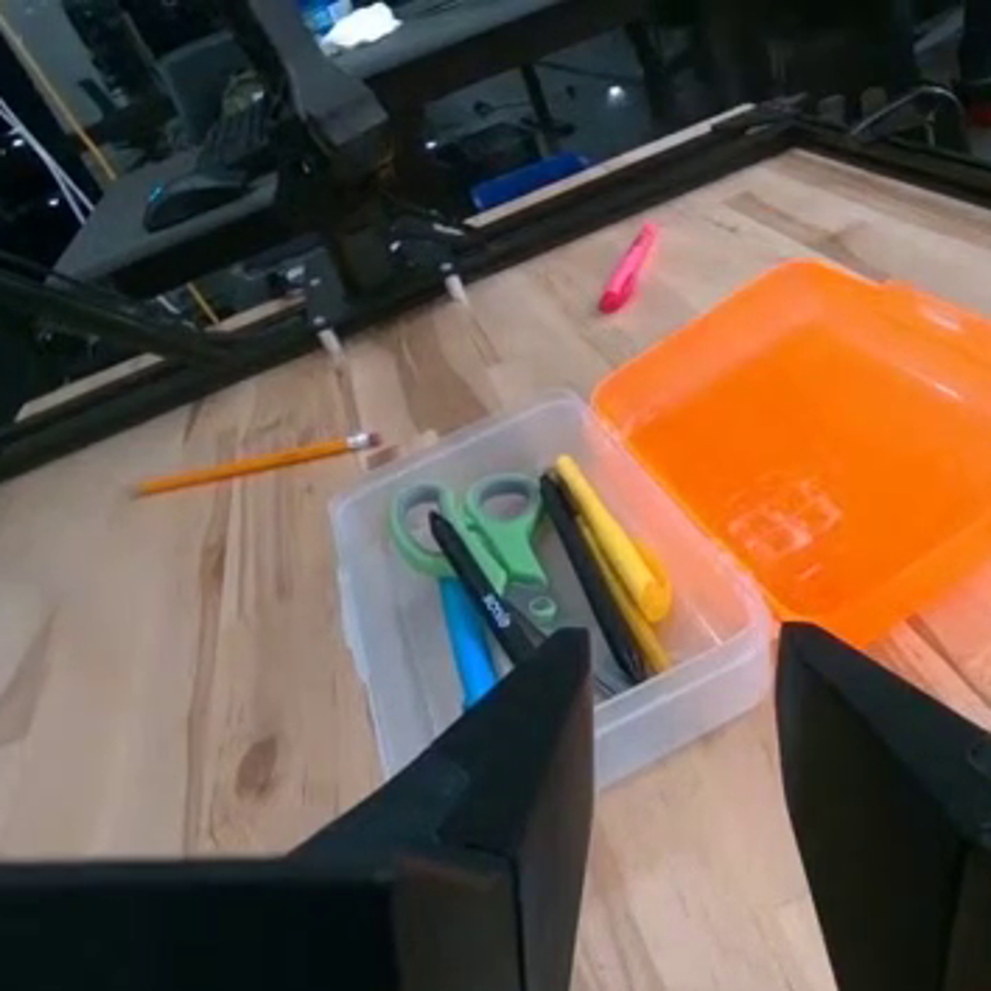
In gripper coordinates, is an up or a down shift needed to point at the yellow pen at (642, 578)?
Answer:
Down.
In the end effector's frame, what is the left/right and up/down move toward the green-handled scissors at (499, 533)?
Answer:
52 millimetres left, 97 millimetres down.
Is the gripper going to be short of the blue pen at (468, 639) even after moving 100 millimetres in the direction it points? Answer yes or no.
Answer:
Yes.
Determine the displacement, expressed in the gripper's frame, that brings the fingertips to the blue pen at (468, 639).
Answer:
59 millimetres left, 116 millimetres down, 212 millimetres forward.
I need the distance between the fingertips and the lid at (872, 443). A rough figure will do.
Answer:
About 302 millimetres.
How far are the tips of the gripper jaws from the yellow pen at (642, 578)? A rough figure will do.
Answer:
About 240 millimetres.
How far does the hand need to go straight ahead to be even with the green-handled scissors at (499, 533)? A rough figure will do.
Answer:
About 272 millimetres.
